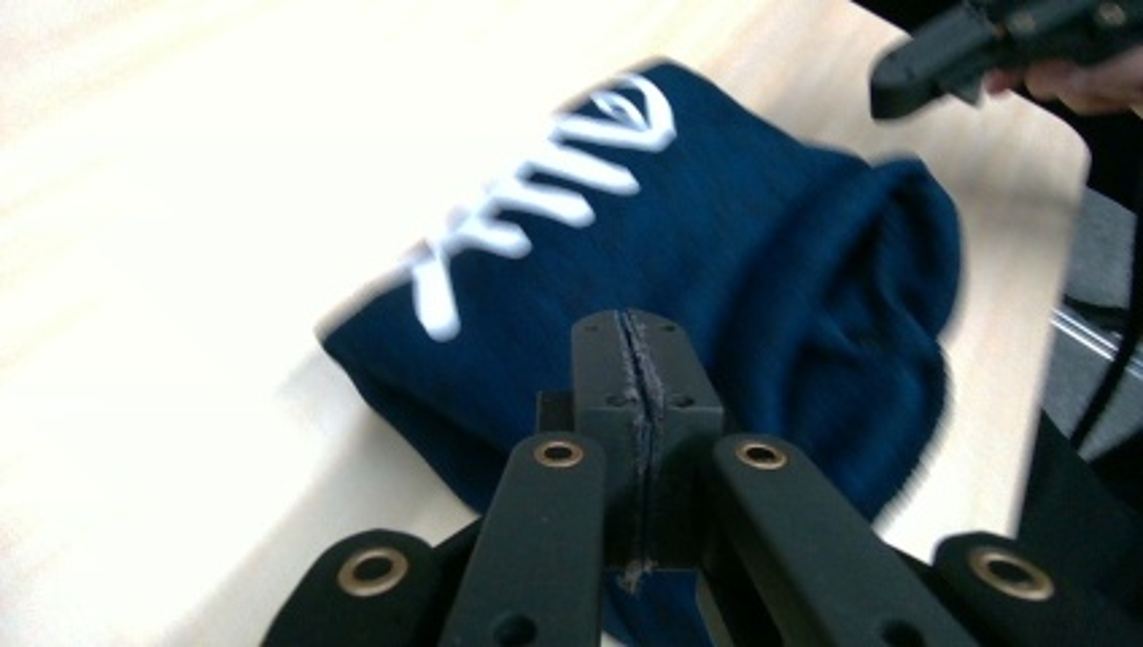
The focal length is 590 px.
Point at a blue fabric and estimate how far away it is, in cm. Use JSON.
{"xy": [780, 243], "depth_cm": 20.5}
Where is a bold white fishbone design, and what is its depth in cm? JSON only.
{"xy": [632, 130], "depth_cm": 22.4}
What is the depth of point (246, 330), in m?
0.206
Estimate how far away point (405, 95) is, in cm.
27.4
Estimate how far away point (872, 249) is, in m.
0.207
